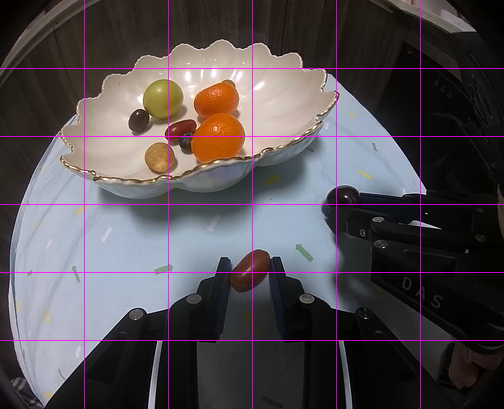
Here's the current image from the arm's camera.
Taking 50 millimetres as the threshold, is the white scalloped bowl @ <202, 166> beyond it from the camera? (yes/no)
Yes
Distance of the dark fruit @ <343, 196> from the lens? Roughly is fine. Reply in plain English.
Roughly 128 millimetres from the viewpoint.
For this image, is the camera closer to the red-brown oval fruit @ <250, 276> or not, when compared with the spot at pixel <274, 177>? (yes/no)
Yes
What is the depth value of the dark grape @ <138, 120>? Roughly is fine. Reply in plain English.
172 millimetres or so.
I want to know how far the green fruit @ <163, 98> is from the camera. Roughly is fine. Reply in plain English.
Looks like 168 millimetres.
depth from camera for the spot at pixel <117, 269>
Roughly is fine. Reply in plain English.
The depth is 122 millimetres.
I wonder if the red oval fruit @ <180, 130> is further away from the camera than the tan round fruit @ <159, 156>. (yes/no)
Yes
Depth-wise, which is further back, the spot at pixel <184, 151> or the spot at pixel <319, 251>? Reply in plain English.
My answer is the spot at pixel <184, 151>.
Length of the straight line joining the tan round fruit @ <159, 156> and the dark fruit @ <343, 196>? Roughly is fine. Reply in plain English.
Around 147 millimetres.
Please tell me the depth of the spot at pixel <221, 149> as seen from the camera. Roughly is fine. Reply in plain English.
Roughly 137 millimetres.
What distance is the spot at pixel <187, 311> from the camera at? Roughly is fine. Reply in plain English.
67 millimetres from the camera.
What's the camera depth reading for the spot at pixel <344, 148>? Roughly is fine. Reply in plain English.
That's 188 millimetres.
